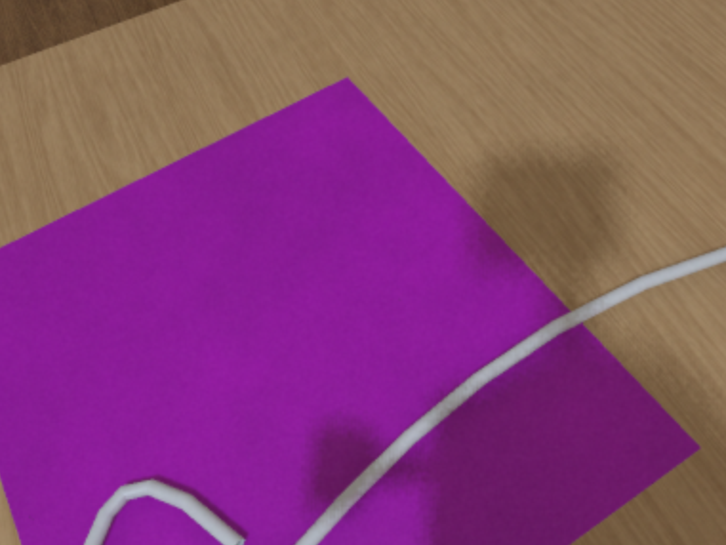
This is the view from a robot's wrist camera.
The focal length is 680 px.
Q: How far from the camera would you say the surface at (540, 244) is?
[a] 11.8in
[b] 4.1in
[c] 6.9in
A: a
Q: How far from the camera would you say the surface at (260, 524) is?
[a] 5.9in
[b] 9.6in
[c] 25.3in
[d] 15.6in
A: b
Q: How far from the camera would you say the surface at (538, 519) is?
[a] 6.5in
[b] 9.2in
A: b
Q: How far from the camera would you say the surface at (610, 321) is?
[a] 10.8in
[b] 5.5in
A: a
